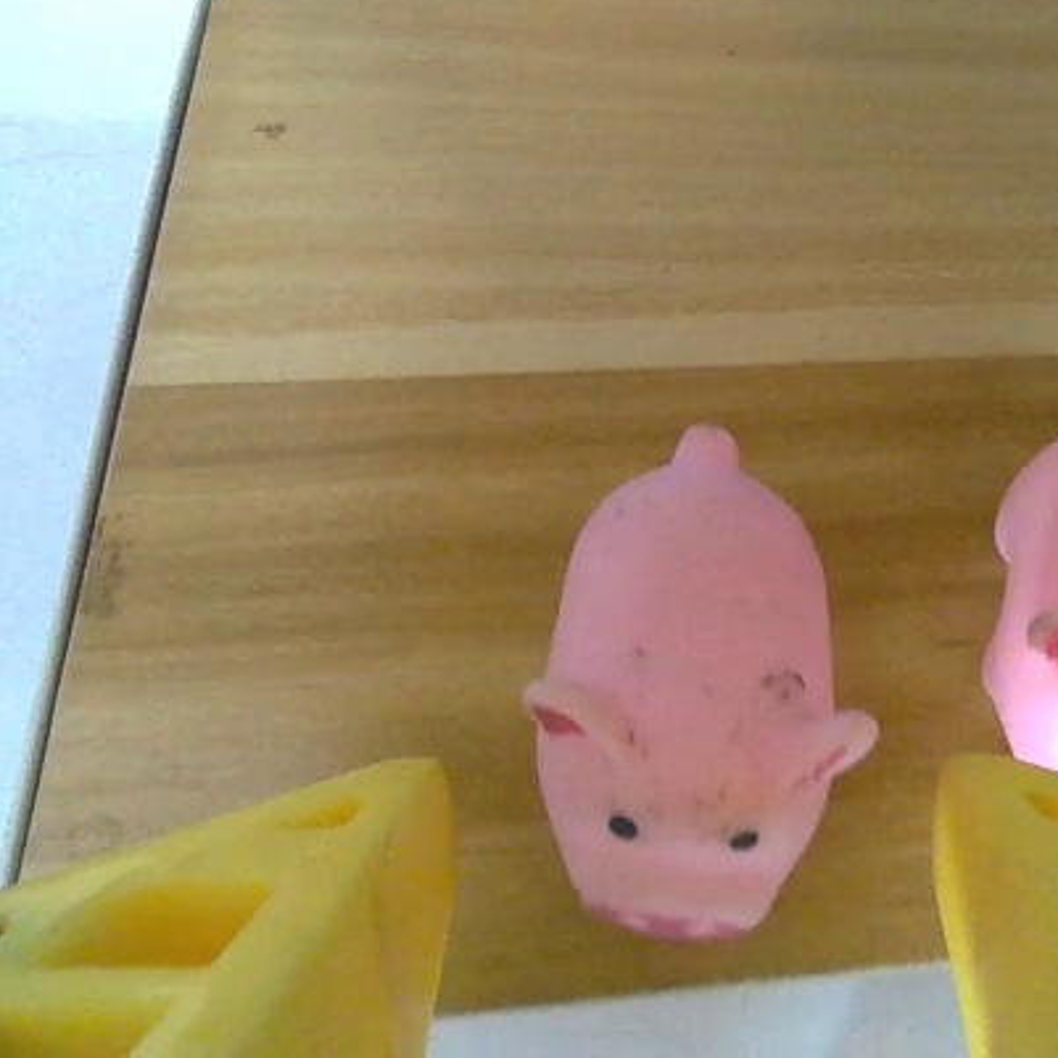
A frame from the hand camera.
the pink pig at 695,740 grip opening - 3.1 cm
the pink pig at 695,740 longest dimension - 4.6 cm
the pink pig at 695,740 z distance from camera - 9.6 cm
